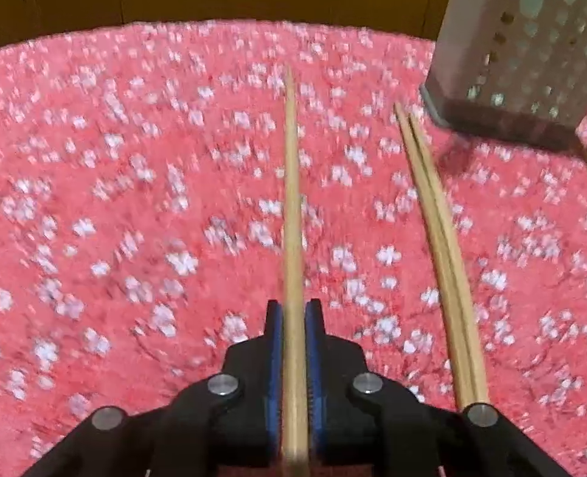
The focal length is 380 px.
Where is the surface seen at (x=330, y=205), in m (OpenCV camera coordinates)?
(0.018, -0.016, 0.181)

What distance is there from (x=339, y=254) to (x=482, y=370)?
81mm

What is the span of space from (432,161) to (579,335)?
0.129 metres

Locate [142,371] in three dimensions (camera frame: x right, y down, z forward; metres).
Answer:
(-0.057, 0.050, 0.126)

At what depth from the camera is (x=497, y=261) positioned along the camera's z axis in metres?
0.168

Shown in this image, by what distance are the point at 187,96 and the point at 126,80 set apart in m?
0.057

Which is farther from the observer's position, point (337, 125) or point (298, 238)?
point (337, 125)

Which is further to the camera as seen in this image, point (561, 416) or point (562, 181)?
point (562, 181)

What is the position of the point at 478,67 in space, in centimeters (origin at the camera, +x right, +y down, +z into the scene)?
(11.3, -10.3, 19.1)

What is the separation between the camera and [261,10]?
3.719ft

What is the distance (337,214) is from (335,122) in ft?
0.244

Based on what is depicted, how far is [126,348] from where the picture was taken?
0.131 meters

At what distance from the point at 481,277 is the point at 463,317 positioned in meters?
0.030

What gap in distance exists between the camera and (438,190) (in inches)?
7.40

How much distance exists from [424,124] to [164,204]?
6.76 inches

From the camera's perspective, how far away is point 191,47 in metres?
0.271

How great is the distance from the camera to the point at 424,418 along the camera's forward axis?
6.4cm

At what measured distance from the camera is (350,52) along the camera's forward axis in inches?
11.06

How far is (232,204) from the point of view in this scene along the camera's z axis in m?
0.177

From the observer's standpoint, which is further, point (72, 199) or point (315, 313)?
point (72, 199)

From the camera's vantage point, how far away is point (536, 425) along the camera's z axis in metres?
0.119

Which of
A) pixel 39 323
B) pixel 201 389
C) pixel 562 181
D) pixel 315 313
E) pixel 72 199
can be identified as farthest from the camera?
pixel 562 181

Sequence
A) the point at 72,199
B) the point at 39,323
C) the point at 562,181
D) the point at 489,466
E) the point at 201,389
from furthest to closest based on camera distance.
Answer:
the point at 562,181, the point at 72,199, the point at 39,323, the point at 201,389, the point at 489,466
